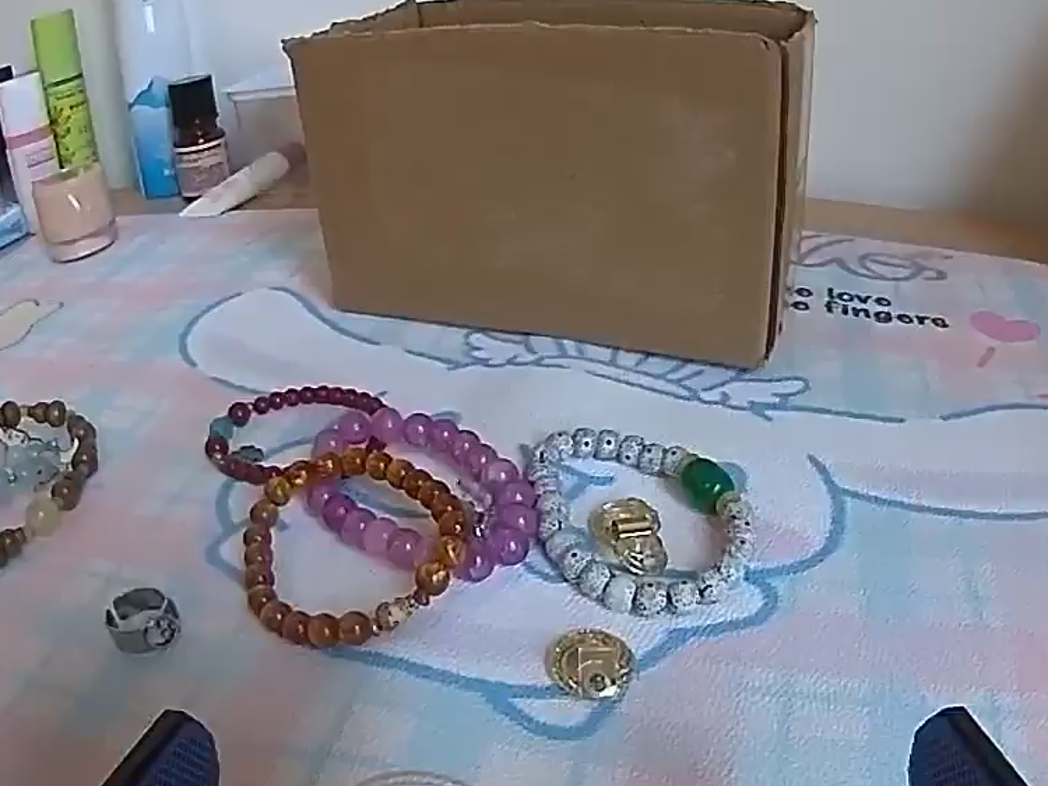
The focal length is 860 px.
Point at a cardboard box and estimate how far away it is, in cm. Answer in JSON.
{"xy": [594, 168], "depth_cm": 26.4}
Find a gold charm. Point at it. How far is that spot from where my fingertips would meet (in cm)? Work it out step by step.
Where the fingertips would meet: pixel (568, 718), depth ≈ 12.9 cm
Gold charm: pixel (594, 666), depth ≈ 18.8 cm
Ahead = object depth - fingertip depth = 18.8 - 12.9 = 5.9 cm
Right of the fingertips ≈ 0.6 cm
Down from the fingertips ≈ 0.5 cm
Distance = sqrt(ahead^2 + right^2 + down^2) = sqrt(5.9^2 + 0.6^2 + 0.5^2) = 6.0 cm
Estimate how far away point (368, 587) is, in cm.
20.9
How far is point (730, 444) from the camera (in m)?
0.26
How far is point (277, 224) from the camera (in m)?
0.44
